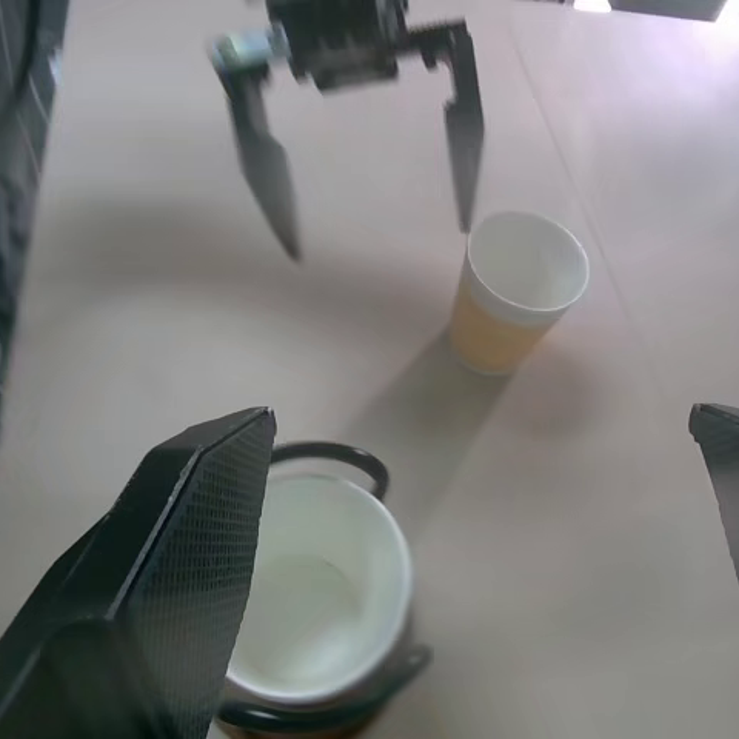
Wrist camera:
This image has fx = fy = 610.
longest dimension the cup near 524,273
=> Roughly 3.8 inches.
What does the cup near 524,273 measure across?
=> Roughly 2.6 inches.
